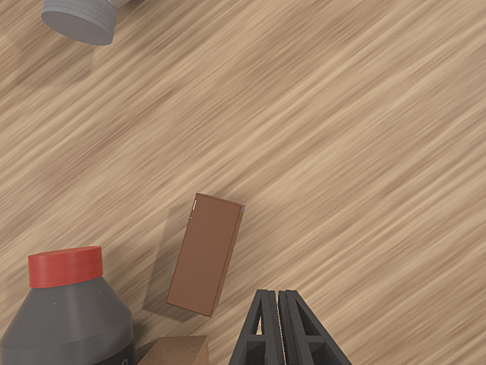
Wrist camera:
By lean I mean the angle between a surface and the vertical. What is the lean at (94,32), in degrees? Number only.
0
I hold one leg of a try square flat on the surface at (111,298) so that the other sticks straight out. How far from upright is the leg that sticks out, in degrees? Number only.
88
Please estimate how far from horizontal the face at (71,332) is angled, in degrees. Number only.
46
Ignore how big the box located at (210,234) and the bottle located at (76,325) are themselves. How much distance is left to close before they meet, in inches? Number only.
0.7
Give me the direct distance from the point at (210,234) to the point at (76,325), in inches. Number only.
2.5
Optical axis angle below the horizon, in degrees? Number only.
83
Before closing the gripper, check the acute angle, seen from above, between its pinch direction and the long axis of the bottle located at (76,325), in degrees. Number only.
83
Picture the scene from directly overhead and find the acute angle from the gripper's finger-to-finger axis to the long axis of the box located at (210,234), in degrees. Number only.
75
